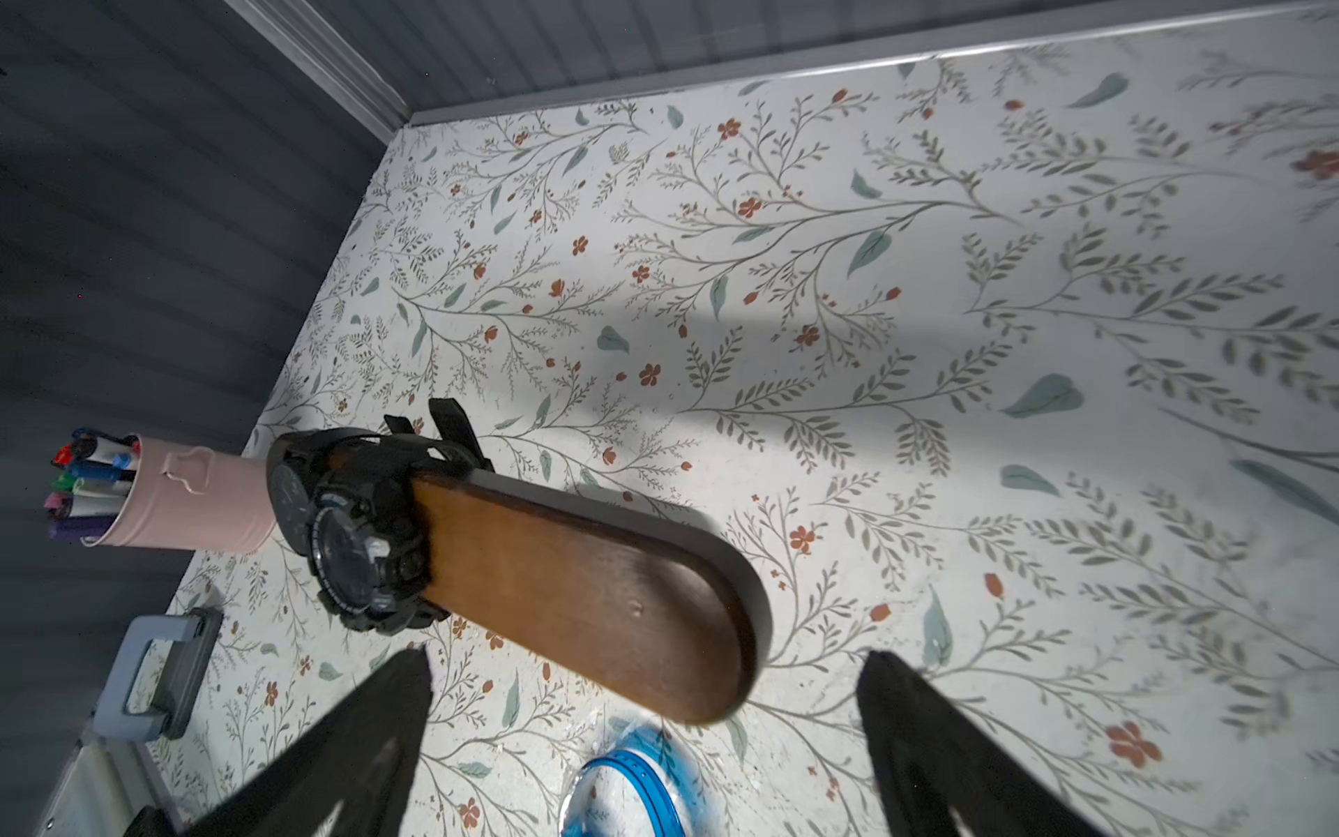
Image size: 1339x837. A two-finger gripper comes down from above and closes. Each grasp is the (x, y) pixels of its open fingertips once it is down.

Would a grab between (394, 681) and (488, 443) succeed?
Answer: Yes

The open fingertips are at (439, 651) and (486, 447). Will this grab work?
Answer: Yes

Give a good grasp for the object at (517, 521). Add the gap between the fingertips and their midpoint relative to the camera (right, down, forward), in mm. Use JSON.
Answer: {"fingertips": [[410, 658], [442, 439]], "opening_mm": 77, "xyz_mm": [-86, 47, 183]}

